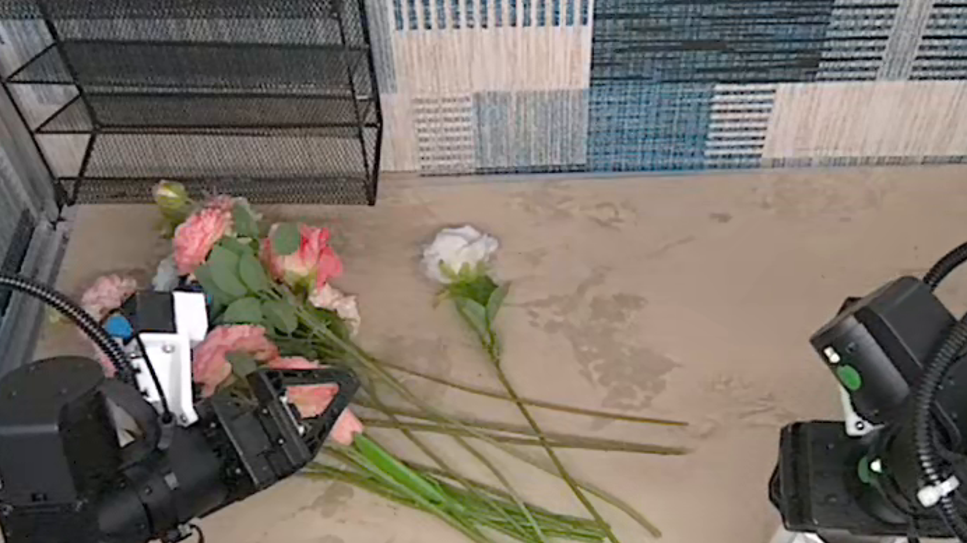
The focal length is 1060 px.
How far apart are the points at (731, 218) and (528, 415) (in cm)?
37.1
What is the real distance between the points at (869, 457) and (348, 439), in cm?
48.6
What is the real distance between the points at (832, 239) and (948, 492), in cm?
72.9
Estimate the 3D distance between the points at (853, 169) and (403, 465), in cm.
66.8
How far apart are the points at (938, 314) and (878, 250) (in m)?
0.657
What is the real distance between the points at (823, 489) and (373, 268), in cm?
65.2
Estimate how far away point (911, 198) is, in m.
1.231
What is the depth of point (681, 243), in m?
1.176
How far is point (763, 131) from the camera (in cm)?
125.0
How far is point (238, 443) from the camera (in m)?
0.638
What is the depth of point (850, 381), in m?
0.567
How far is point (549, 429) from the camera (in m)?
1.019
